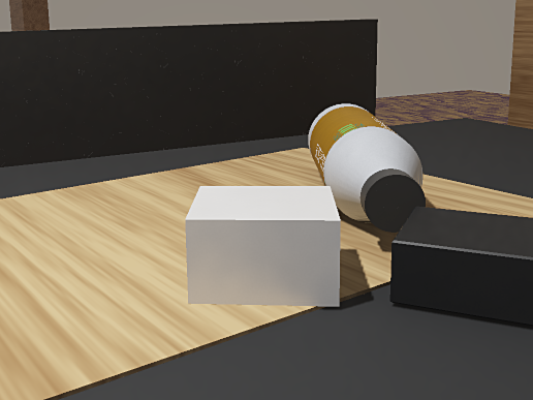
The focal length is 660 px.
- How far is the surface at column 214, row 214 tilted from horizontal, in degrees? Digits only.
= 0
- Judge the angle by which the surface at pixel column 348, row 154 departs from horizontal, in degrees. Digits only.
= 50
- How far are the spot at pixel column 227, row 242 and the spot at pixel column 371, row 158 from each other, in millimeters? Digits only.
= 116
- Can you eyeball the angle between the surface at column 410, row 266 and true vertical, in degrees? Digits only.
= 0
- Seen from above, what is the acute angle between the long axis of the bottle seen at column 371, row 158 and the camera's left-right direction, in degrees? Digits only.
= 88
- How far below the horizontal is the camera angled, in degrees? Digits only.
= 16
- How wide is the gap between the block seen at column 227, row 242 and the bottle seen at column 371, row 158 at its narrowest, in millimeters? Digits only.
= 18
